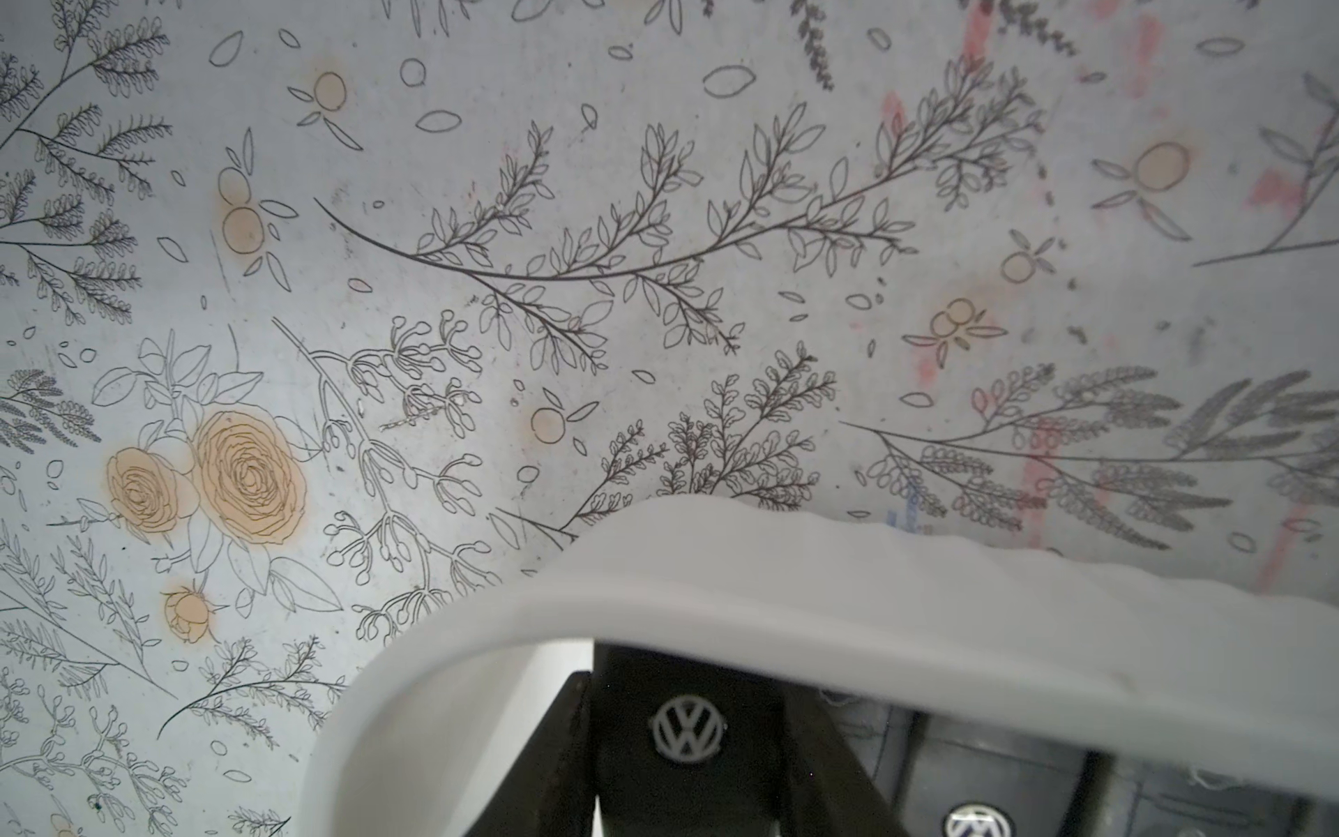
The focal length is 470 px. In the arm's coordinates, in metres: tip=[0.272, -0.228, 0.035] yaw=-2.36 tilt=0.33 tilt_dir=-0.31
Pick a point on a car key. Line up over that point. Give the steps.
Car key: pixel (688, 776)
Spot straight below the gripper: (677, 687)
Error right in the image ~ 0.005 m
Error up in the image ~ 0.002 m
Image right, in the arm's axes = (cos(yaw), sin(yaw)) = (cos(-2.36), sin(-2.36)) = (-0.710, -0.704)
Image up, in the arm's axes = (-sin(yaw), cos(yaw)) = (0.704, -0.710)
Move = error right * image right + error up * image up = 0.005 * (-0.710, -0.704) + 0.002 * (0.704, -0.710) = (-0.002, -0.005) m
Goal = tip + move = (0.272, -0.228) + (-0.002, -0.005) = (0.270, -0.233) m
Length of the move = sqrt((-0.002)**2 + (-0.005)**2) = 0.005 m
Lined up before the move (within 0.02 m)? 0.005 < 0.02, so yes
